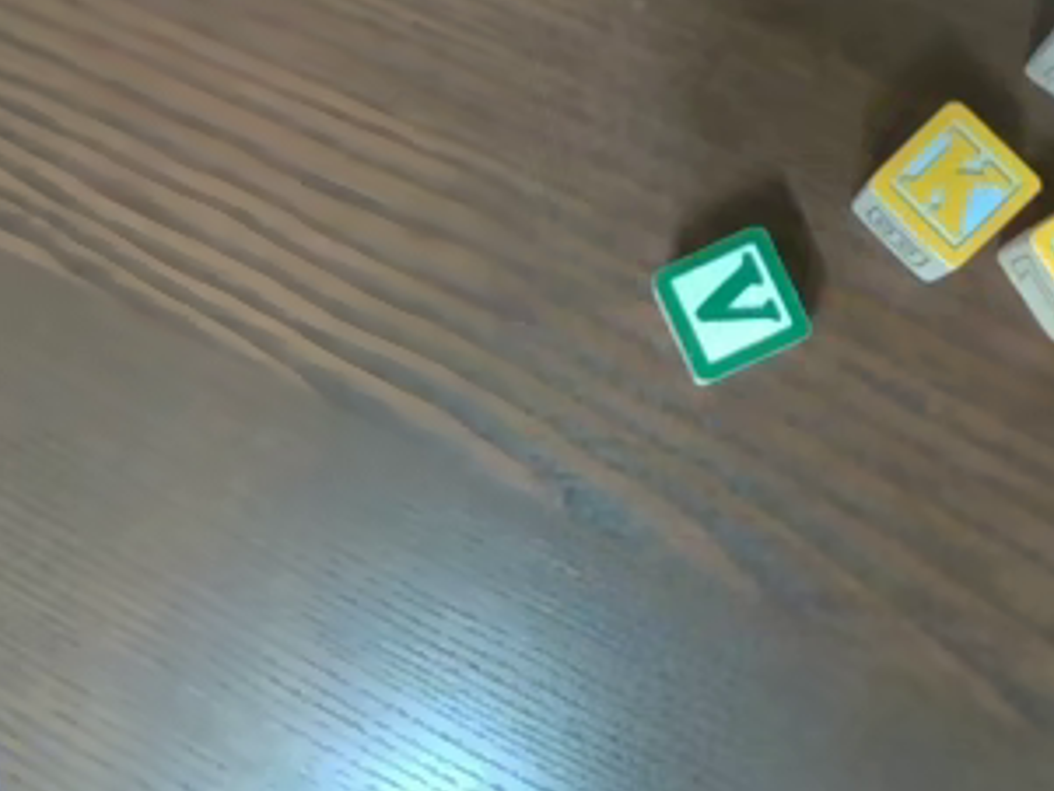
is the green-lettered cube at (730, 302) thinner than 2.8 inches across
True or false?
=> true
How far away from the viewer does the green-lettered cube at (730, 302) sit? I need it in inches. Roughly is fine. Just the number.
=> 11
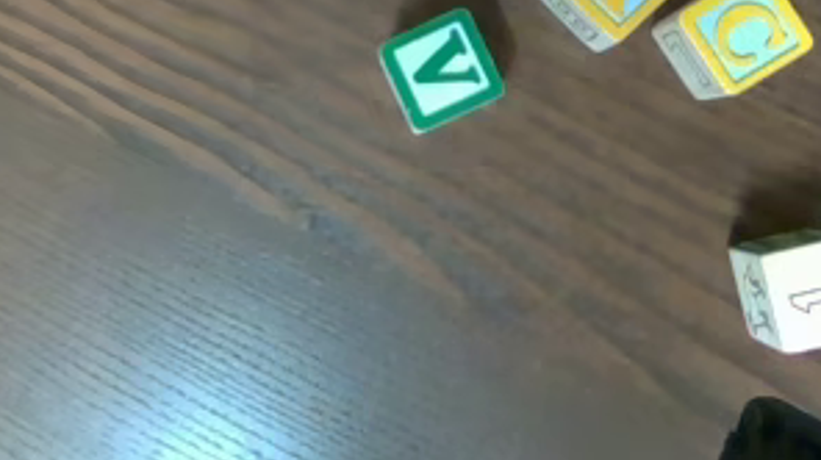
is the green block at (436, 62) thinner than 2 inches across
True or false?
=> true
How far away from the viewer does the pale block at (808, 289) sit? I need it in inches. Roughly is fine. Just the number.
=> 10
